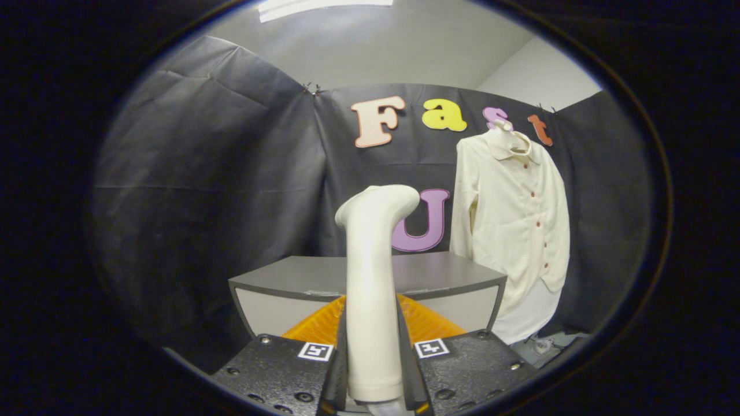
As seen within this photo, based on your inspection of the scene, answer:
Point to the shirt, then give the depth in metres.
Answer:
[511, 225], 0.398 metres

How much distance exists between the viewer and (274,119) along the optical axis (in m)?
0.56

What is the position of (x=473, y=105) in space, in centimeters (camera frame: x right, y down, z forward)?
(56.9, -72.7, 79.6)

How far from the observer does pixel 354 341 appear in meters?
0.09

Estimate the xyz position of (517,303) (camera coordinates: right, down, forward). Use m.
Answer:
(0.407, 0.286, 0.360)

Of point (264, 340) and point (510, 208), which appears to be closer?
point (264, 340)

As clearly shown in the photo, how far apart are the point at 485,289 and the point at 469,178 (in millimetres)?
315

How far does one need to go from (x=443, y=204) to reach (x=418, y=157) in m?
0.26

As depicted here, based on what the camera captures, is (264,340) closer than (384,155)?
Yes

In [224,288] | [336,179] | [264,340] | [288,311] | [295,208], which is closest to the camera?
[264,340]

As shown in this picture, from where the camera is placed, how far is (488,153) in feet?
1.44

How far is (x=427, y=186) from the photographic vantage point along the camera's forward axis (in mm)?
766

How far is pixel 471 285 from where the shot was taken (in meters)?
0.25

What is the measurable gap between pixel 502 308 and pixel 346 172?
0.82m

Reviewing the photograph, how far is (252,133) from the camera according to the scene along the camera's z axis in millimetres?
469

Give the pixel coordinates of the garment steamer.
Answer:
[373, 289]

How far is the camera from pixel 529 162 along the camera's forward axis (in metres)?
0.42

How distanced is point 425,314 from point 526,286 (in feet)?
1.64

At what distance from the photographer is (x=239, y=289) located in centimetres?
26.0
